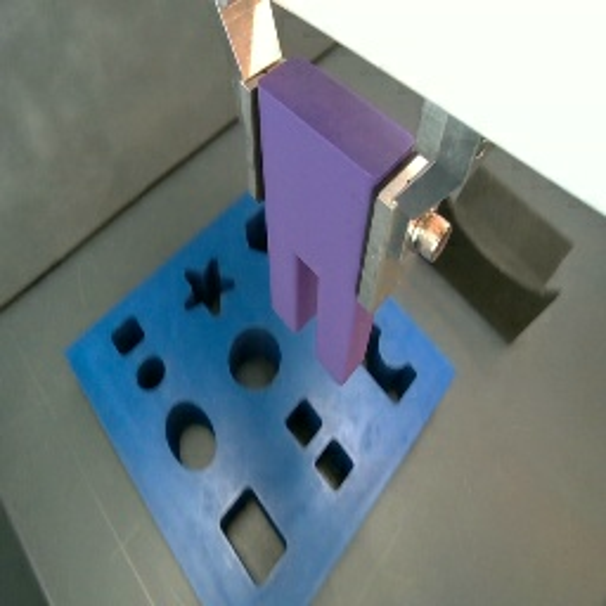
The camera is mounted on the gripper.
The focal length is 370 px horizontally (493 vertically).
Query: What depth would a depth sensor at the camera report for the point at (41, 531) (meters)? Just the number.
Result: 0.289
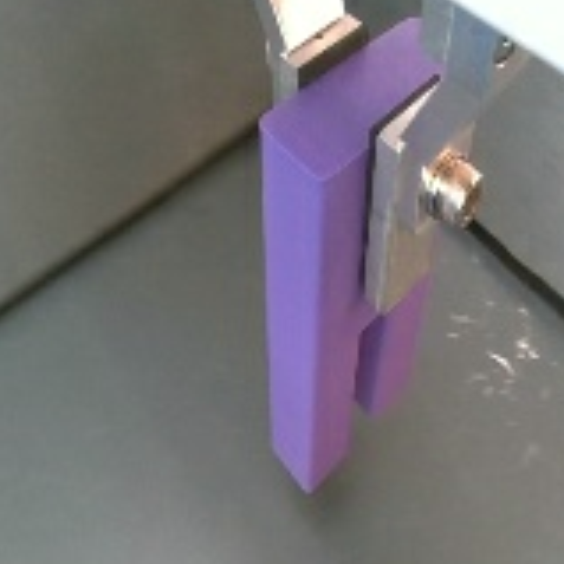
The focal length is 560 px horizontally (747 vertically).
Query: What depth would a depth sensor at the camera report for the point at (441, 111) (meters)? Just the number.
Result: 0.112
